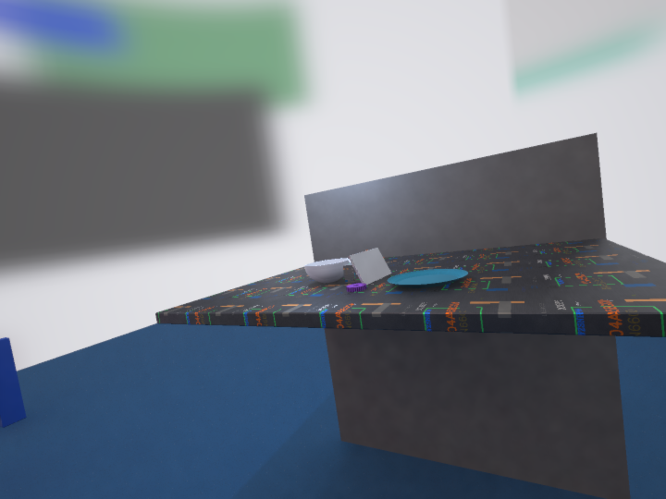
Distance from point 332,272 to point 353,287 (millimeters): 150
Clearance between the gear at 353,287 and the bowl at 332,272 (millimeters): 108
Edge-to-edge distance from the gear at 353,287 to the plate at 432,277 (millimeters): 50
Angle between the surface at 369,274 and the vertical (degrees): 23
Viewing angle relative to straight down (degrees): 86
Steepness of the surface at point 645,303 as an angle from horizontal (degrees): 0
